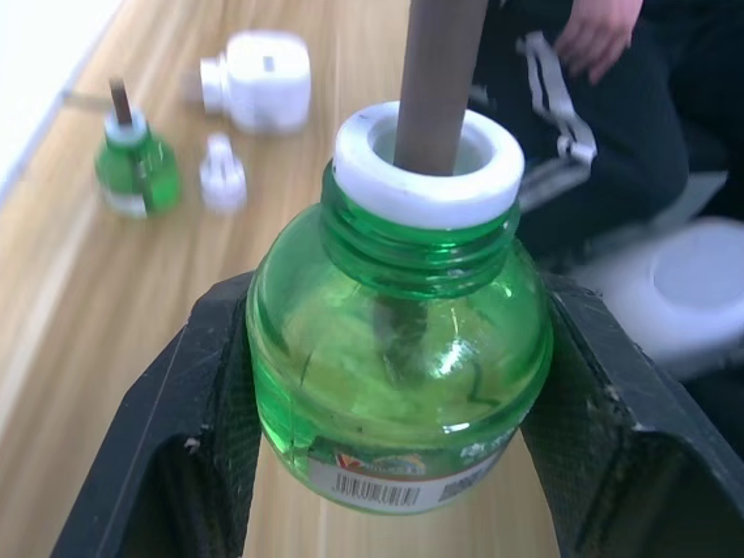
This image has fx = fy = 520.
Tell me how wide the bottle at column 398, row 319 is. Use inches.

About 1.6 inches across.

